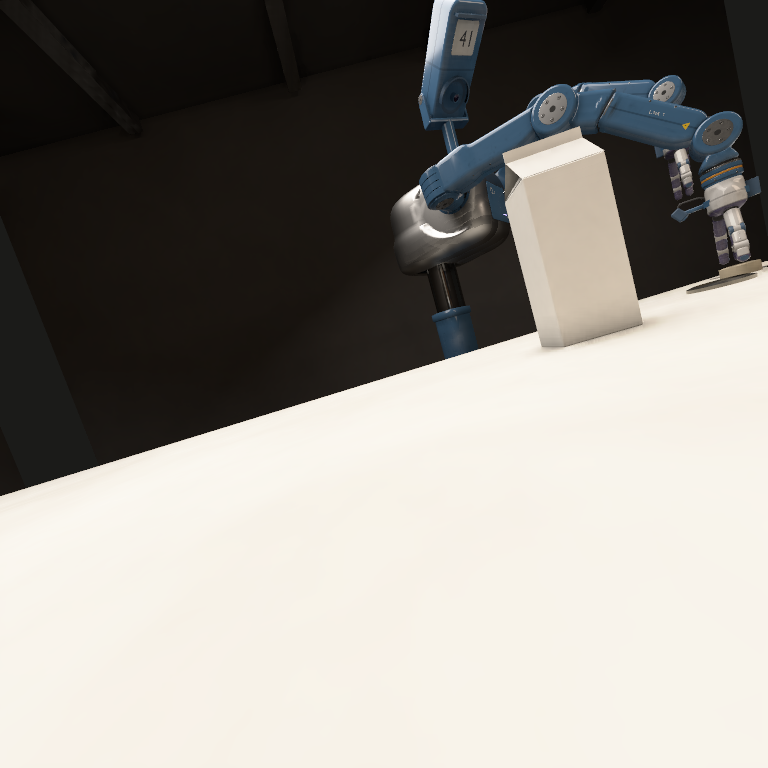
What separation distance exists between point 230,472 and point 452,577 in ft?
0.812

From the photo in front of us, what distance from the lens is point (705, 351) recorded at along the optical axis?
213 millimetres

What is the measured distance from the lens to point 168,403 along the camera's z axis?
2.604 metres

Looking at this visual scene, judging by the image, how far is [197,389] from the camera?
2611 millimetres

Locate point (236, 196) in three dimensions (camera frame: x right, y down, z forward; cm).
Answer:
(-113.3, -144.1, 252.5)

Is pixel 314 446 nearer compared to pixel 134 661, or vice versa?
pixel 134 661

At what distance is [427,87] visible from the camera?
1086mm

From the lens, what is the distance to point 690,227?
279.1 cm

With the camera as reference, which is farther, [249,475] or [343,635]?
[249,475]

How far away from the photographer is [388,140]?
8.437 ft

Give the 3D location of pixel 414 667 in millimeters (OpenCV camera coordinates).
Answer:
(6, 54, 63)

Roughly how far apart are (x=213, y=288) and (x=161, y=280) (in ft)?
1.279

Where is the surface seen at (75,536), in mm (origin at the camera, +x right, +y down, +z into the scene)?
(-213, 105, 227)

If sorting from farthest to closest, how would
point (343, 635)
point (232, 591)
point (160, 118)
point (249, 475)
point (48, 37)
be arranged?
point (160, 118) → point (48, 37) → point (249, 475) → point (232, 591) → point (343, 635)

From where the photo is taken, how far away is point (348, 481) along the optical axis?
0.174 metres

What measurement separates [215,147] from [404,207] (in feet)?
7.297

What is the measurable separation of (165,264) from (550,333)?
9.678 ft

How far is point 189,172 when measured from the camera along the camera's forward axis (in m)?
2.490

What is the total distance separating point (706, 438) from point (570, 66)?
384.1 cm

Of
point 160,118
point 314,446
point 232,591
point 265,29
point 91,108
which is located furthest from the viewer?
point 160,118

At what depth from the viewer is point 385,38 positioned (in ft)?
7.824

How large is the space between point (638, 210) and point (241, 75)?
3.254 meters

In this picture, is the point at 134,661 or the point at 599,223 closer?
the point at 134,661
